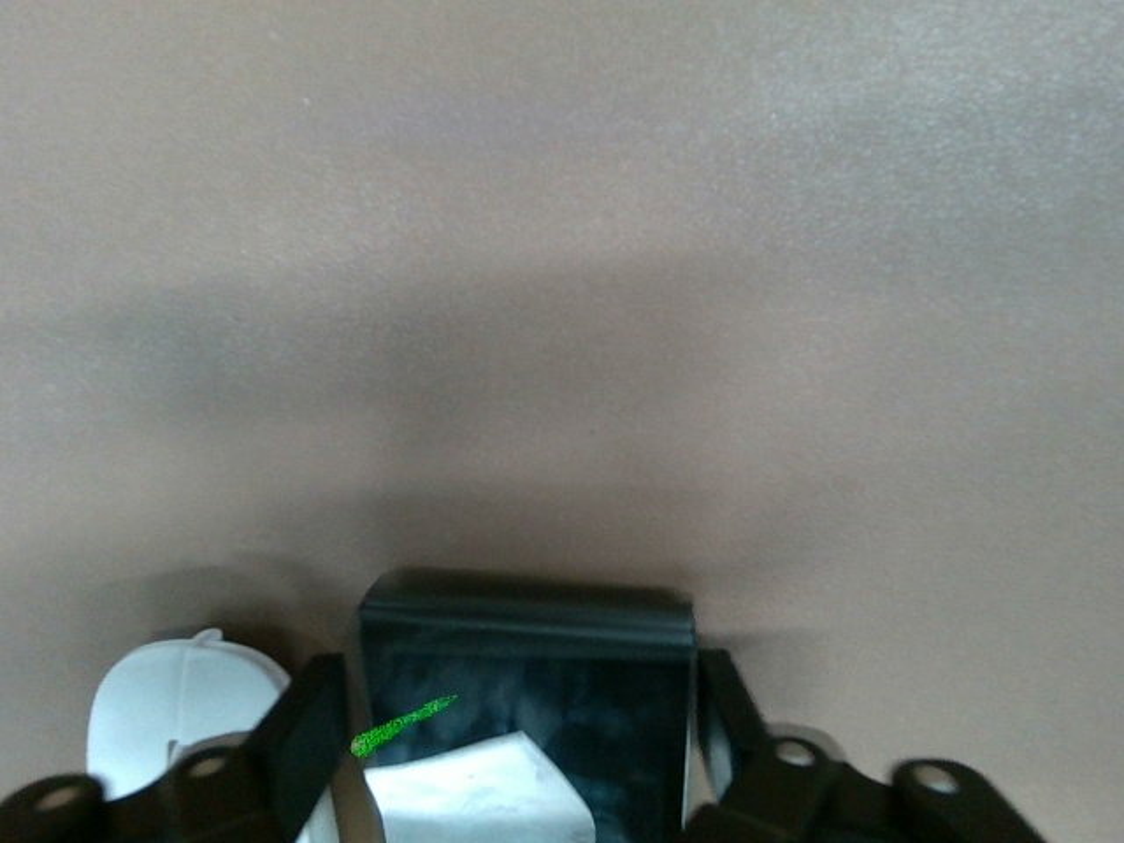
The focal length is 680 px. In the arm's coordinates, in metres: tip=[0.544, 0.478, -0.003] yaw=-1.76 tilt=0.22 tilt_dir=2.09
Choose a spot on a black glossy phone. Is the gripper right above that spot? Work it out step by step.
Black glossy phone: pixel (529, 641)
Spot straight below the gripper: (521, 671)
Gap right in the picture ≈ 0.008 m
Gap up in the picture ≈ 0.024 m
Picture right, in the arm's axes = (cos(yaw), sin(yaw)) = (cos(-1.76), sin(-1.76)) = (-0.188, -0.982)
Picture up, in the arm's axes = (-sin(yaw), cos(yaw)) = (0.982, -0.188)
Move = gap right × picture right + gap up × picture up = 0.008 × (-0.188, -0.982) + 0.024 × (0.982, -0.188) = (0.022, -0.012) m
New position = tip + move = (0.544, 0.478) + (0.022, -0.012) = (0.566, 0.466) m
Distance to move = √(0.022² + (-0.012)²) = 0.025 m
Lined up (within 0.02 m)? 0.025 ≥ 0.02, so no
